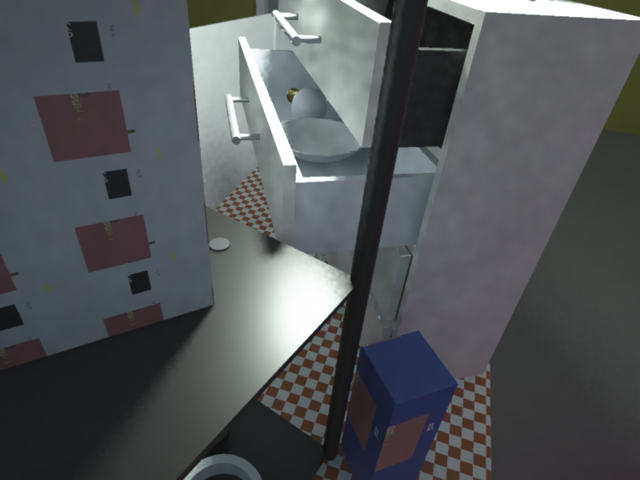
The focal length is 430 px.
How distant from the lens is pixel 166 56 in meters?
0.213

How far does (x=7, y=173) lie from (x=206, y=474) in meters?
0.399

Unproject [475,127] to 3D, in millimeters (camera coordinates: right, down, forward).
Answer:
(138, -99, 381)

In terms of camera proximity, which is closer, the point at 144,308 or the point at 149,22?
the point at 149,22

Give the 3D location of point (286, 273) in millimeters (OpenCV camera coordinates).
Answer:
(-28, 28, 359)

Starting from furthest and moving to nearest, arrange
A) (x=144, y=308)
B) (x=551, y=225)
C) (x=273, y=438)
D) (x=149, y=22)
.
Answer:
(x=273, y=438) → (x=551, y=225) → (x=144, y=308) → (x=149, y=22)

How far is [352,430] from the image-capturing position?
0.483 meters

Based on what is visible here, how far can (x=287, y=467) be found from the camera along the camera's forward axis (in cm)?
50.1

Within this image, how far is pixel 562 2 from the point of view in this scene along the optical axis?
0.430 m

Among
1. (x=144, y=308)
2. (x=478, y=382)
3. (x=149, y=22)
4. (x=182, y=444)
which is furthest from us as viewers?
(x=478, y=382)

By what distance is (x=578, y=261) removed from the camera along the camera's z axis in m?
1.961

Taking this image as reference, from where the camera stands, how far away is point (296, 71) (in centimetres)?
81.0

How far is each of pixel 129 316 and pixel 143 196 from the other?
0.091 m

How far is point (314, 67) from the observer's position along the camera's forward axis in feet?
1.736

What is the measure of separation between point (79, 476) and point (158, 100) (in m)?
0.197

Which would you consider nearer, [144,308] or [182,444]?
[182,444]

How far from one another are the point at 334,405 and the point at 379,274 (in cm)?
17.1

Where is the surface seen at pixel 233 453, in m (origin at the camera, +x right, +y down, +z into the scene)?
(-0.103, 0.252, 0.509)

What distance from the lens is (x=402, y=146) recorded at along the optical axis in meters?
0.396

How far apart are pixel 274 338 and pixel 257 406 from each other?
0.302 meters

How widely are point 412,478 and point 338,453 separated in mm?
90

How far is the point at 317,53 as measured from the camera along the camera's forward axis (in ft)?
1.682

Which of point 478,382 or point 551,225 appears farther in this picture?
point 478,382
